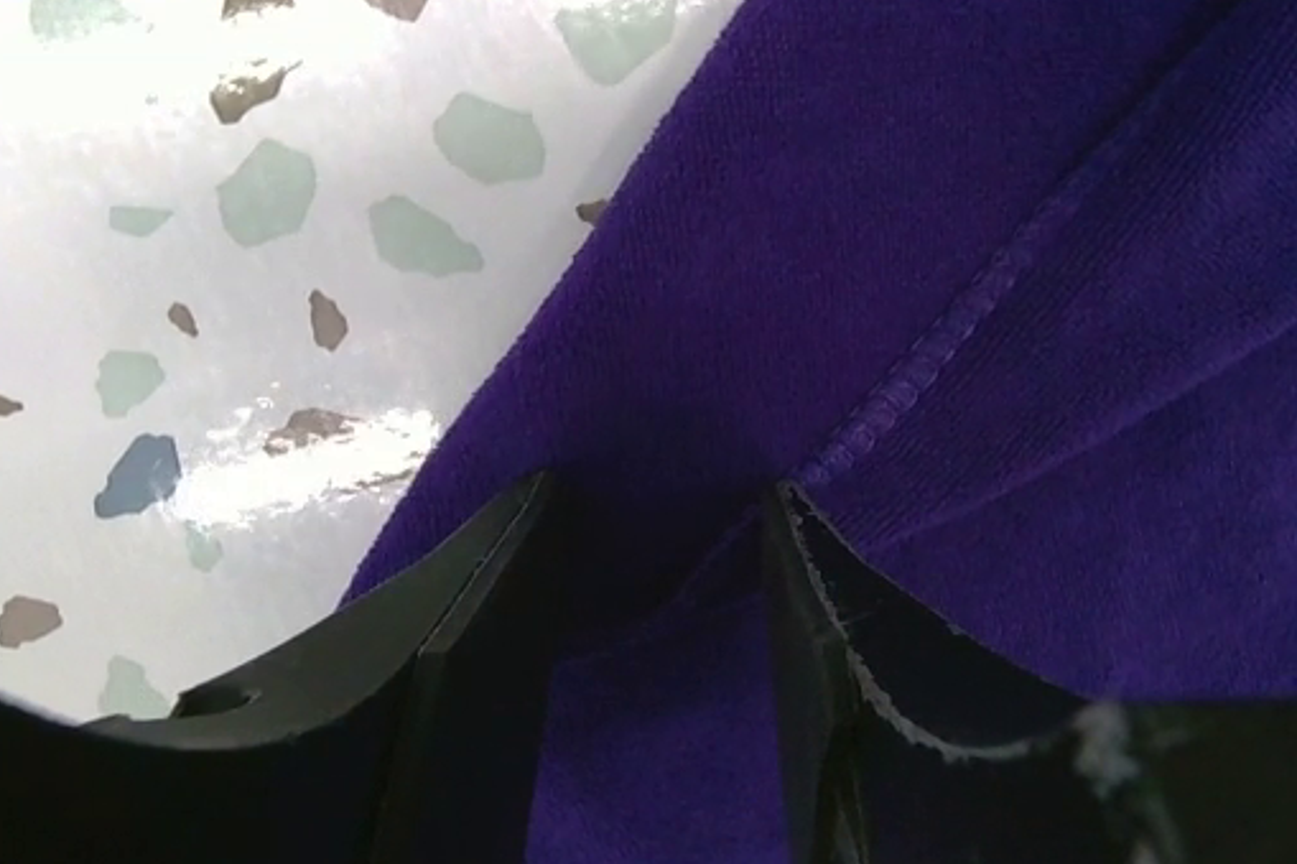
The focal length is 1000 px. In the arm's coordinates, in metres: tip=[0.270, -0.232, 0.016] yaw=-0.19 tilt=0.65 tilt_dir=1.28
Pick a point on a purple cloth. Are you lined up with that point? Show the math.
Purple cloth: pixel (1066, 225)
Spot straight below the gripper: (657, 501)
Offset right in the image: about 0.059 m
Offset up in the image: about 0.042 m
Image right, in the arm's axes = (cos(yaw), sin(yaw)) = (cos(-0.19), sin(-0.19)) = (0.982, -0.189)
Image up, in the arm's axes = (-sin(yaw), cos(yaw)) = (0.189, 0.982)
Move = offset right * image right + offset up * image up = 0.059 * (0.982, -0.189) + 0.042 * (0.189, 0.982) = (0.066, 0.030) m
Goal = tip + move = (0.270, -0.232) + (0.066, 0.030) = (0.336, -0.202) m
Length of the move = sqrt(0.066^2 + 0.030^2) = 0.072 m
Lined up (within 0.02 m)? 0.072 >= 0.02, so no
